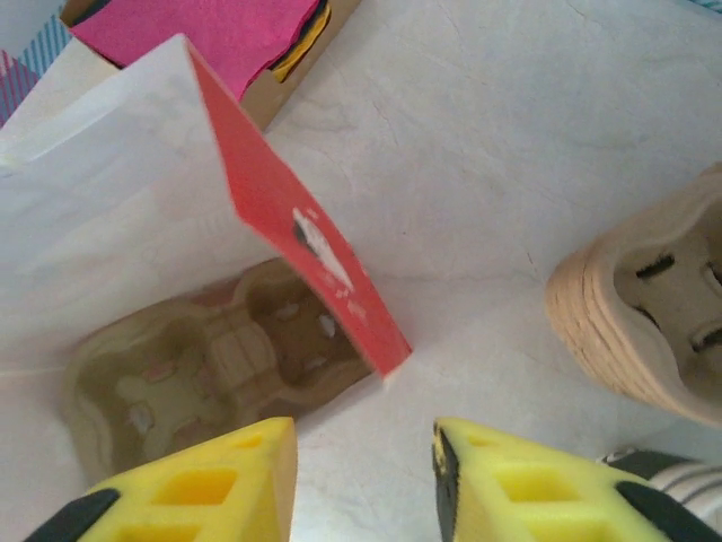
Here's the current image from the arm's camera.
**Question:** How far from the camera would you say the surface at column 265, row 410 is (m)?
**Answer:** Its depth is about 0.286 metres.

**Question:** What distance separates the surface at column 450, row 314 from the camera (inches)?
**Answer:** That's 14.1 inches.

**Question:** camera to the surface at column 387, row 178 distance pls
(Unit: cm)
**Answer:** Close to 38.6 centimetres.

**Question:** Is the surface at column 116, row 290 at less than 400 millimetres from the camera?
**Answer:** yes

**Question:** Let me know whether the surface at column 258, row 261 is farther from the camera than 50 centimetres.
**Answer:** no

